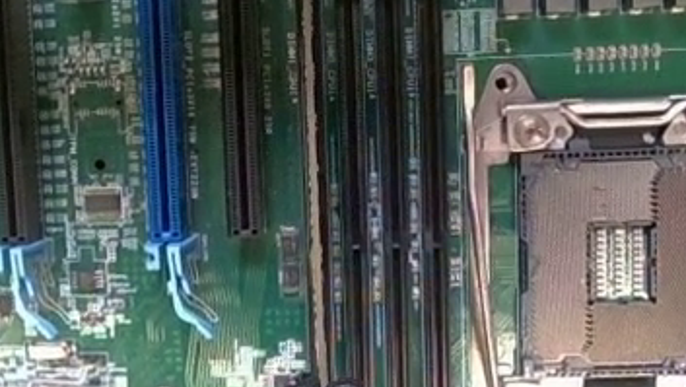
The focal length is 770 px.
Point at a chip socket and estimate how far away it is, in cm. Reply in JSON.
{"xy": [620, 298], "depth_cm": 19.6}
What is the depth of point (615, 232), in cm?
19.5
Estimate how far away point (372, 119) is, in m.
0.20
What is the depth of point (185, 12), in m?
0.20
